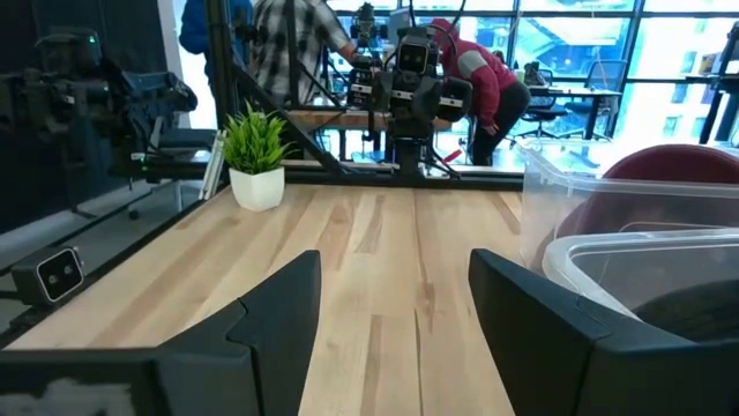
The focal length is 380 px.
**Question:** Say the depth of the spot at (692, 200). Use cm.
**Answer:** Maybe 30.3 cm.

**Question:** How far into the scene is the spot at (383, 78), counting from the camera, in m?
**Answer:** Somewhere near 0.556 m.

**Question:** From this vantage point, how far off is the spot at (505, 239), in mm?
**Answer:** I'd say 555 mm.

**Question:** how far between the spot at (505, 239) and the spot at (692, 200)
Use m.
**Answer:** 0.265 m

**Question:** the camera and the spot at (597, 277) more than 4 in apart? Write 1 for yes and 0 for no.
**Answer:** 1

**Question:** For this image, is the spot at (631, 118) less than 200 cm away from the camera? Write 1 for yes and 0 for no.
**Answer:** 0

